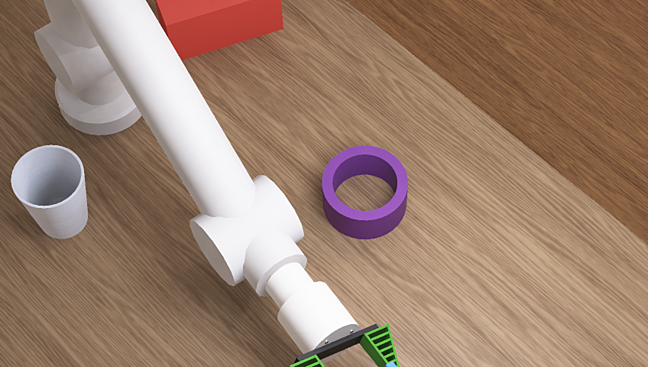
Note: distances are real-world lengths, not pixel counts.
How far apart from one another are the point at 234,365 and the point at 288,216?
18.6 cm

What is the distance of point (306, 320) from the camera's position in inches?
55.82

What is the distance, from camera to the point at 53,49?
1.55 m

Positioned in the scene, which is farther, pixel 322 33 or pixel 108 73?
pixel 322 33

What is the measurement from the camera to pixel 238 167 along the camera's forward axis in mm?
1472

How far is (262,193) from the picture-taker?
4.870ft

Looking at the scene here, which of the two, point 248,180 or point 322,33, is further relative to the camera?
point 322,33

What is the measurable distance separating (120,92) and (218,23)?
15.0cm

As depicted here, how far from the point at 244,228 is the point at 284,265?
0.194 ft

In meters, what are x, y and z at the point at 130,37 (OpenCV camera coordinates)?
(-0.200, -0.150, 1.404)

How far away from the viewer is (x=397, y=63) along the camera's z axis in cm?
173.0

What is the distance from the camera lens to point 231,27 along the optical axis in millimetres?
1717

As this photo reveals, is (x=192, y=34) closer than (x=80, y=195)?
No

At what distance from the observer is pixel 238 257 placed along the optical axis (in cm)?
146.5

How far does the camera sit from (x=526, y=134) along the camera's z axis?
109.39 inches

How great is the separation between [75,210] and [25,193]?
0.214 feet

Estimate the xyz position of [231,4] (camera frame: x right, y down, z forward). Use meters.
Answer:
(-0.115, -0.220, 1.681)
